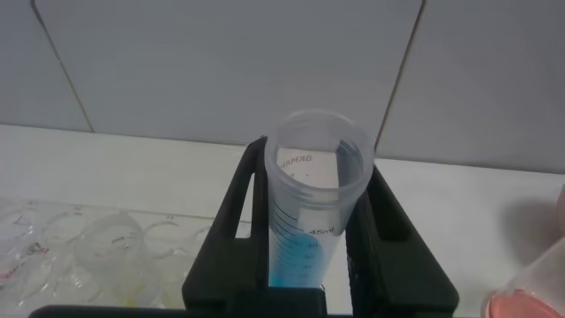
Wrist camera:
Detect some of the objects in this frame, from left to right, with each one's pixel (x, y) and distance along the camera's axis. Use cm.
- clear plastic cup: [61, 226], 27.9 cm
- clear plastic cup: [319, 162], 11.8 cm

